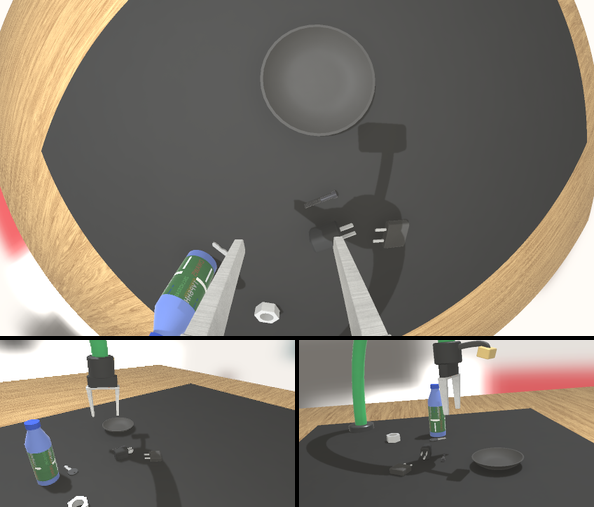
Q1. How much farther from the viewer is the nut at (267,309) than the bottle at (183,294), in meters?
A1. Roughly 0.102 m

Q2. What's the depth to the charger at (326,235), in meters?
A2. Roughly 0.254 m

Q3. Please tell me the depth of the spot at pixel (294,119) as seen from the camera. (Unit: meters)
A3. Roughly 0.234 m

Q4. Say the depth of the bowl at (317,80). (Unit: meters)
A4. Roughly 0.231 m

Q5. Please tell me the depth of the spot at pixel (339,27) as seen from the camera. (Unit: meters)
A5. Roughly 0.217 m

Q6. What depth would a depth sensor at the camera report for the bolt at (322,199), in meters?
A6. Roughly 0.266 m

